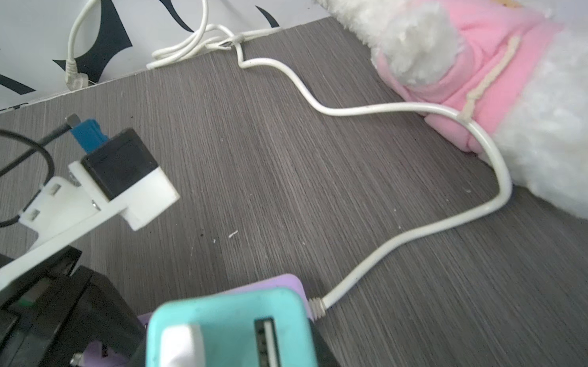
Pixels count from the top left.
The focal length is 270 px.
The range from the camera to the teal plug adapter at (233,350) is 58 mm.
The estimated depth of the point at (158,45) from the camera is 358 mm.
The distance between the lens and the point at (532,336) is 220 mm.
